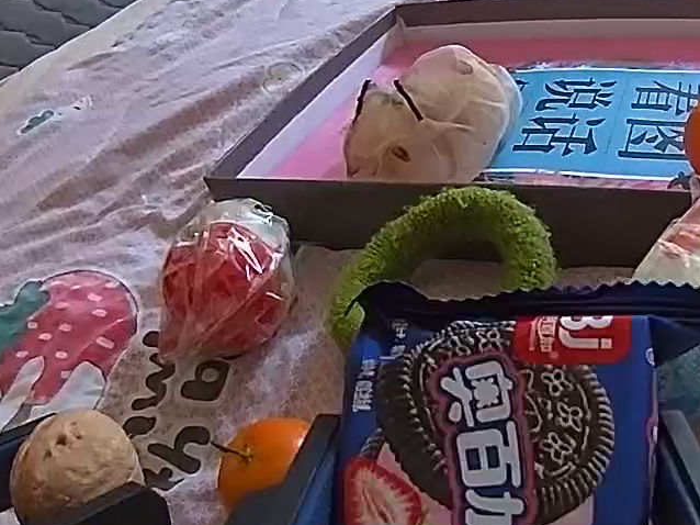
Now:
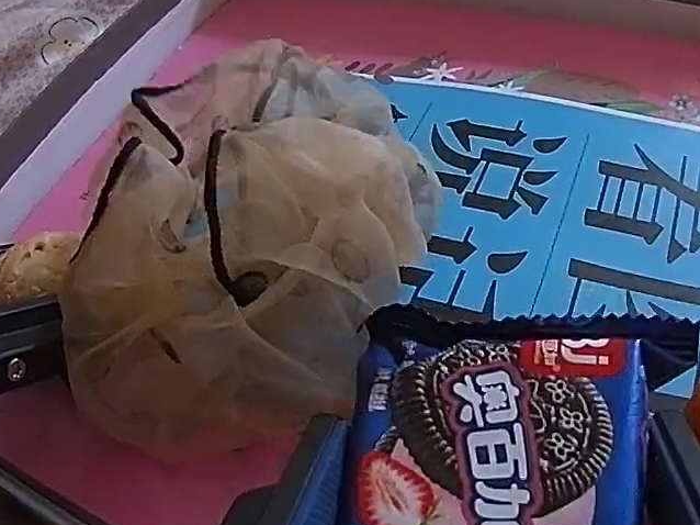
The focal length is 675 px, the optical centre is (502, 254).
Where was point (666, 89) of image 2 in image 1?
[666, 59]
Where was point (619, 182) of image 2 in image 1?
[646, 94]
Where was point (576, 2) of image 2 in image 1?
[612, 27]
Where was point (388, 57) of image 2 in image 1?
[509, 63]
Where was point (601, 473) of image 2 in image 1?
moved
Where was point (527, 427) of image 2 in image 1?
moved
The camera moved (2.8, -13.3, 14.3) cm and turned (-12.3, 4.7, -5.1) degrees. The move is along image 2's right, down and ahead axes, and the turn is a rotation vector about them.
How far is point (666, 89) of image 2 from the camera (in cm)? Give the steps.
Match in image 1: (666, 59)
Lens distortion: too large to triangulate
Depth by eye: about 21.2 cm
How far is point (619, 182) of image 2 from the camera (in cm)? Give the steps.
Match in image 1: (646, 94)
Lens distortion: small
Without the rotation = (646, 94) rotated by (12.3, -4.7, 5.1) degrees = (619, -54)
Shift in y = -54 - 182 = -236 px
Pixels from centre = -54 - 254 = -308 px
Depth = (focal length * move down - pixels from centre * move ahead) / shift = (675 * (-13.3) - (-308) * 14.3) / (-236) = (-8977.5 - (-4404.4)) / (-236) = -4573.1 / (-236) = 19.4 cm
